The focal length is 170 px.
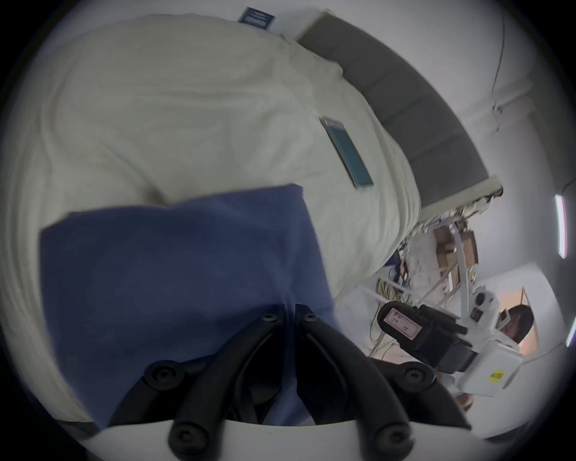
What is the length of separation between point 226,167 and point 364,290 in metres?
1.14

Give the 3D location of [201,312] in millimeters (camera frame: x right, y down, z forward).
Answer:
(-64, 59, 105)

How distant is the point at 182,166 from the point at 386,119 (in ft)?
2.07

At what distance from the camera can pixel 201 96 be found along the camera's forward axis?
0.501ft

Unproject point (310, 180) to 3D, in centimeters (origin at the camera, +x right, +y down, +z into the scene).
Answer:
(3.0, -6.8, 22.0)

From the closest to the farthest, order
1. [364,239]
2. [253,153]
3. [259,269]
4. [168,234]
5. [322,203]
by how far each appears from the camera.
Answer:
[168,234] < [259,269] < [253,153] < [322,203] < [364,239]

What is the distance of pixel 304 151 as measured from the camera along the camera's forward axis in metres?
0.23

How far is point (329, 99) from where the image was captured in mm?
341

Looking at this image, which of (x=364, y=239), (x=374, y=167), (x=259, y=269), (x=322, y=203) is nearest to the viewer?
(x=259, y=269)

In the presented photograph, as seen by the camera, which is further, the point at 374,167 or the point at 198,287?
the point at 374,167

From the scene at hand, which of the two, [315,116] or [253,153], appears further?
[315,116]

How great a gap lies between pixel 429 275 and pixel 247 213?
313.0cm

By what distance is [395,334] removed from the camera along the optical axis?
0.423ft

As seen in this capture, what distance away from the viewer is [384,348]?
1.06 m

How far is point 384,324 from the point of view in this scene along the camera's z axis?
142 millimetres

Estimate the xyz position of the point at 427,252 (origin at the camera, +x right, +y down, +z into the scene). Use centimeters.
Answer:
(232.9, 35.9, 222.7)

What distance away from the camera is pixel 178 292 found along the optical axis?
100mm

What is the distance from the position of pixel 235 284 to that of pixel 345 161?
277 millimetres

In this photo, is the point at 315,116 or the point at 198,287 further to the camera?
the point at 315,116

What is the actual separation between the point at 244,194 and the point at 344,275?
15.7 cm

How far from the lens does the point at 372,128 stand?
17.00 inches

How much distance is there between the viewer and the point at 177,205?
4.51 inches

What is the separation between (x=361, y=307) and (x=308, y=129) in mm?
1099
